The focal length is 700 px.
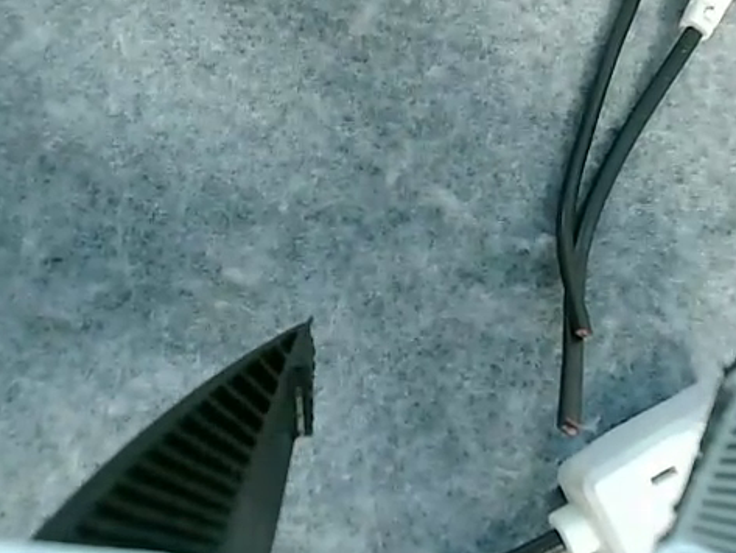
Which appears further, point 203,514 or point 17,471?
point 17,471

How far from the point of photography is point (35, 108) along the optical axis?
0.844ft

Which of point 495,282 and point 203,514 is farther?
point 495,282

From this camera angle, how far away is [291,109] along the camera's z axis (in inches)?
10.21

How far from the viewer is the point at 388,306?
0.825 ft

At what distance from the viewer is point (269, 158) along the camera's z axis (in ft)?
0.843

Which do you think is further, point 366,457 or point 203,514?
point 366,457

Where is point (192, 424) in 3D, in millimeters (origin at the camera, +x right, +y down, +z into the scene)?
(-27, 22, 107)

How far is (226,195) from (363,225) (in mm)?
51

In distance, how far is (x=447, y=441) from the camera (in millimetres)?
247

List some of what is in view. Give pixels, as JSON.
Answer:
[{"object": "corded block", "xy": [627, 474]}]

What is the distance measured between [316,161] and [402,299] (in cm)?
6.0

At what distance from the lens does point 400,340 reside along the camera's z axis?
250 millimetres

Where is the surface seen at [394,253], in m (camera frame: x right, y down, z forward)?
(0.010, -0.008, 0.255)

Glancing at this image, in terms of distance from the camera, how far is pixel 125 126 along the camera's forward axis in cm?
25.7

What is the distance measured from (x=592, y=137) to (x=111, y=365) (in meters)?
0.194

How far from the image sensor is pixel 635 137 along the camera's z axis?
0.870 feet

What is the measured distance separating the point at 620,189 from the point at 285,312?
0.133 m
